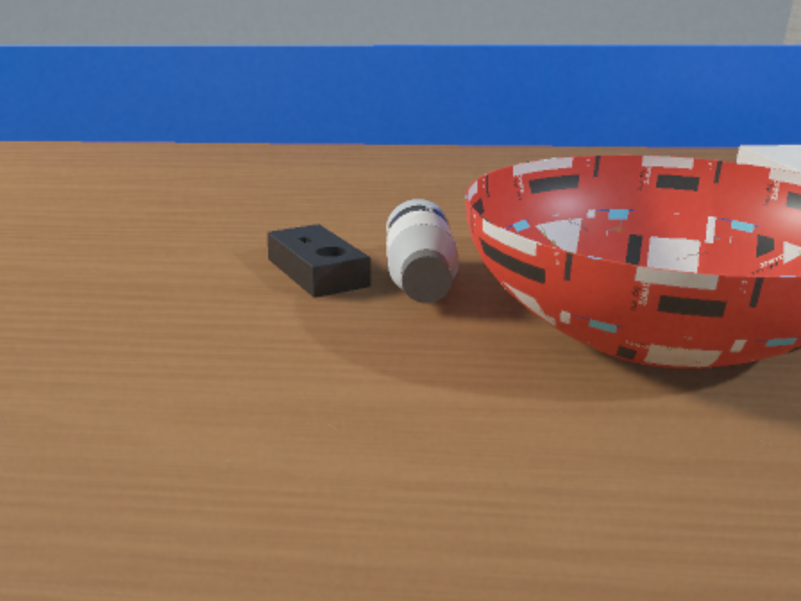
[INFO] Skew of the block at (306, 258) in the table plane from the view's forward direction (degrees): 30
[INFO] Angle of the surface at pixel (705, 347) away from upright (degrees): 43
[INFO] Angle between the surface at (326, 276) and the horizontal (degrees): 90
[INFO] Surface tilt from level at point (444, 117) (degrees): 90
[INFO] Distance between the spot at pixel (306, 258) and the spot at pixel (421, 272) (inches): 3.3
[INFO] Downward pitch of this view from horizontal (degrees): 23
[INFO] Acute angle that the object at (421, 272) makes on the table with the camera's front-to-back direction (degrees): 3
